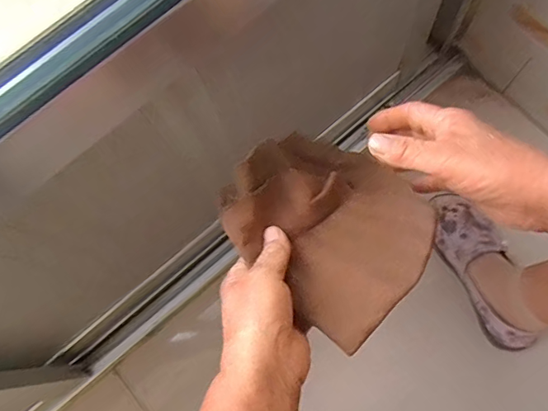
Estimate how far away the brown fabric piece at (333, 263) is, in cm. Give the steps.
Edge pixels: (244, 158), (403, 298)
Actual span ~ 17.2 cm
Apparent span = sqrt((403 - 244)**2 + (298 - 158)**2) = 212 px
Focal length ~ 480 px
Distance = focal length * actual span / apparent span = 480 * 17.2 / 212 = 38.9 cm
